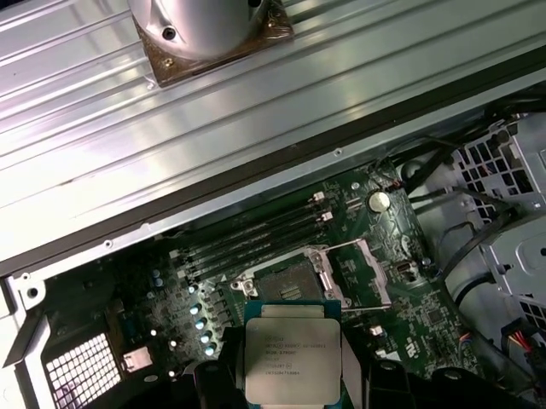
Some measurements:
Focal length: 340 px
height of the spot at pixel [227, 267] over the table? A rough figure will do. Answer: 0.03 m
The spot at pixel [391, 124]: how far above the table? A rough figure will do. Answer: 0.17 m
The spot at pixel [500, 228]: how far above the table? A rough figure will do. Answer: 0.09 m
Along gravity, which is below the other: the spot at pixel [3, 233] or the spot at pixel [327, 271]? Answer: the spot at pixel [3, 233]
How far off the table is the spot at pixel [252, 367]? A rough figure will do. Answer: 0.21 m
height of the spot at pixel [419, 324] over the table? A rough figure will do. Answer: 0.02 m
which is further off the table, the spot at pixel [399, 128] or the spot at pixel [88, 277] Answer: the spot at pixel [399, 128]
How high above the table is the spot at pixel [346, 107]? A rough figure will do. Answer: 0.00 m
